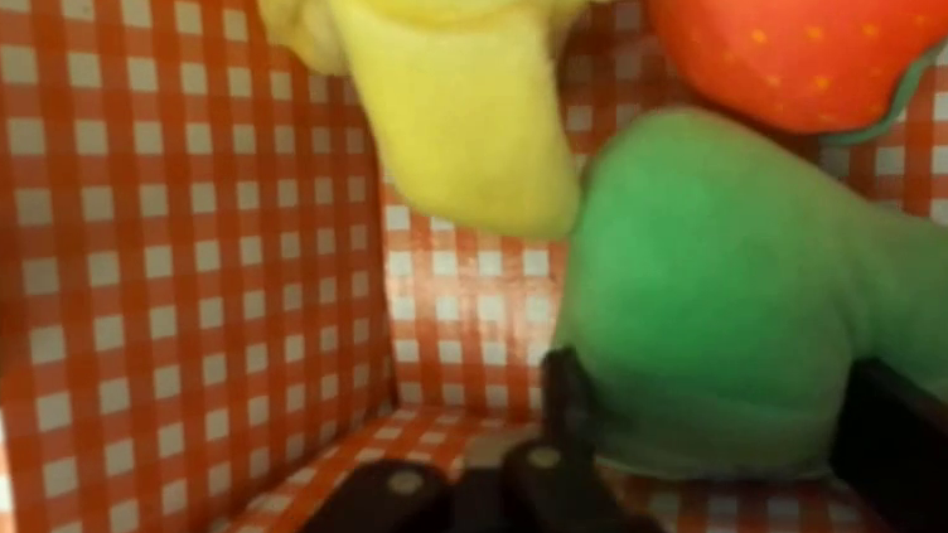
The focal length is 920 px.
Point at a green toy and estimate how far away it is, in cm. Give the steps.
Location: (751, 279)
Edges: (714, 477), (854, 194)
Size in the image = √((854 - 714)² + (477 - 194)²) = 316 px
True size ≈ 5.5 cm
Distance from the camera = focal length · true size / size in the image = 920 · 5.5 / 316 = 16.0 cm
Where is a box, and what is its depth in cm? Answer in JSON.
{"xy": [225, 333], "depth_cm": 17.3}
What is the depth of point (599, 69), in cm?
20.0
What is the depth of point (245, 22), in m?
0.178
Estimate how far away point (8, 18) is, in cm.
13.8
